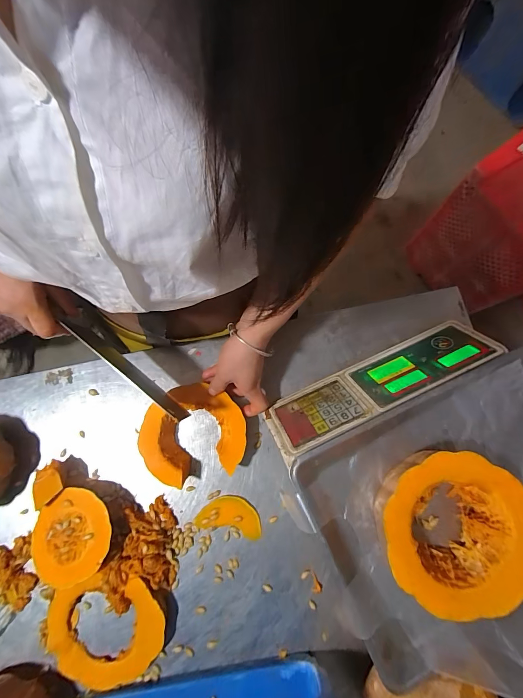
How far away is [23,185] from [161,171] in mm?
72

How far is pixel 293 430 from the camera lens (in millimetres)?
412

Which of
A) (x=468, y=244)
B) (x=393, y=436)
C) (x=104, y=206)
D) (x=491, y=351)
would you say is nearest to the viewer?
(x=104, y=206)

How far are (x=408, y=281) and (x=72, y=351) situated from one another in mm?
1503

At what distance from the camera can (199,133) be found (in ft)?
0.516

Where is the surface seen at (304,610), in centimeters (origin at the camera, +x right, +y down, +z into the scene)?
(5.8, 35.3, 42.9)

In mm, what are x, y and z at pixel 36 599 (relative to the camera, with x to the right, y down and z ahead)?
(-301, 336, 424)

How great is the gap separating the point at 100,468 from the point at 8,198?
389 millimetres

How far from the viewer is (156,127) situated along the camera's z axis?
0.503ft

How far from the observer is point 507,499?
325 millimetres

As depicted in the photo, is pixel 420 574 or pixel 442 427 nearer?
pixel 420 574

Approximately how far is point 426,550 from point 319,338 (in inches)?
11.55

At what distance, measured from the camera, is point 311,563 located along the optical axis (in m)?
0.440

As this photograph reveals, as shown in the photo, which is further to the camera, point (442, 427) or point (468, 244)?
point (468, 244)

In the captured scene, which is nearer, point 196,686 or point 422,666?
point 422,666

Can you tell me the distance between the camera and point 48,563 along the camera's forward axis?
15.52 inches

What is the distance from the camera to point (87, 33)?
134mm

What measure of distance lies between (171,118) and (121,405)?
408 mm

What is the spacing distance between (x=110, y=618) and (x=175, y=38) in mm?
590

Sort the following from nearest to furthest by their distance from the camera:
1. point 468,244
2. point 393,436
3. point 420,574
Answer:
1. point 420,574
2. point 393,436
3. point 468,244

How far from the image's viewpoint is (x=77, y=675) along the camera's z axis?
0.404 metres

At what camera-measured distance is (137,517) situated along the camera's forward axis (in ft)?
1.417

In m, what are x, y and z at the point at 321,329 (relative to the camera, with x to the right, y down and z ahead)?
(0.095, -0.031, 0.505)
